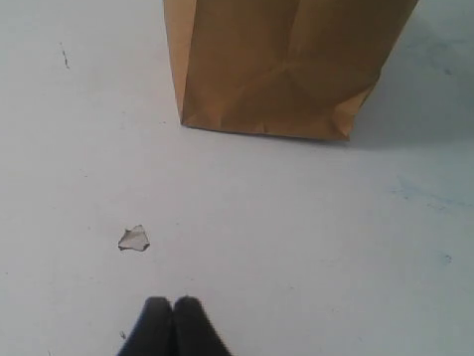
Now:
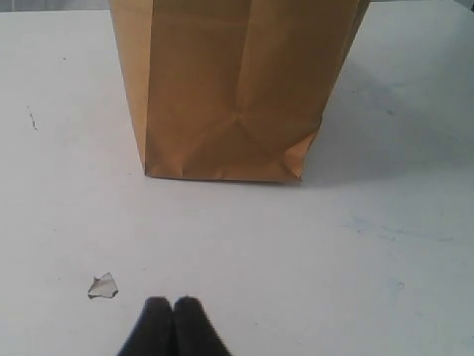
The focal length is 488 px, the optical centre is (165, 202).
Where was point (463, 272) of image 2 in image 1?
out of view
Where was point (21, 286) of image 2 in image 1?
[49, 233]
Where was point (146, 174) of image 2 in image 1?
[182, 123]
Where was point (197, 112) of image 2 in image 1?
[243, 58]
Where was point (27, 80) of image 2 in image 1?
[60, 14]
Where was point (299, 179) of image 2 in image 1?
[347, 138]
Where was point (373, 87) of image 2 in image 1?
[431, 42]
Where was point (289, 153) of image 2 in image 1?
[339, 109]
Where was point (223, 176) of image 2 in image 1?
[264, 130]
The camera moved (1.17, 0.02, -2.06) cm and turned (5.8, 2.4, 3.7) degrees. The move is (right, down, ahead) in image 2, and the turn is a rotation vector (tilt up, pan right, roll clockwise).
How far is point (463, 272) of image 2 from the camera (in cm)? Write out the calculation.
In image 1: out of view, so can't triangulate
Estimated depth ≈ 40.3 cm
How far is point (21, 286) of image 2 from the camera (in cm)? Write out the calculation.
In image 1: (49, 233)
Lens distortion: small
With the camera's turn undone = (49, 233) rotated by (-5.8, -2.4, -3.7) degrees = (29, 292)
Shift in x = 29 − 21 = 8 px, too small to triangulate
Estimated depth ≈ 34.0 cm
